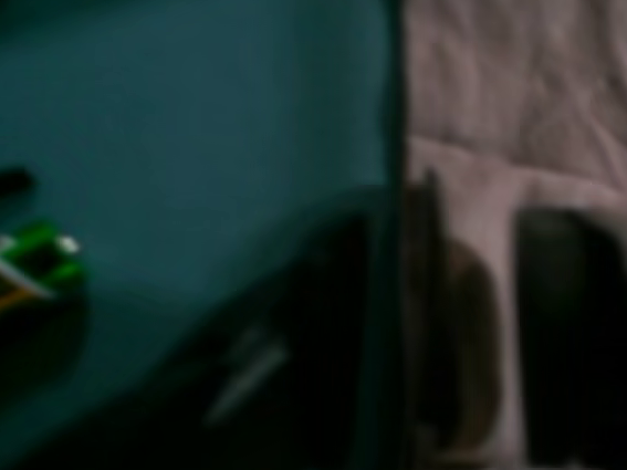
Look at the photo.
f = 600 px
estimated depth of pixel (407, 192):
13.7 centimetres
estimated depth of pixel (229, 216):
14.7 centimetres
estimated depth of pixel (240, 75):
15.8 centimetres
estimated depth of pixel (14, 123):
15.4 centimetres
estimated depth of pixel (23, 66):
15.9 centimetres
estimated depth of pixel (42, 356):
13.8 centimetres
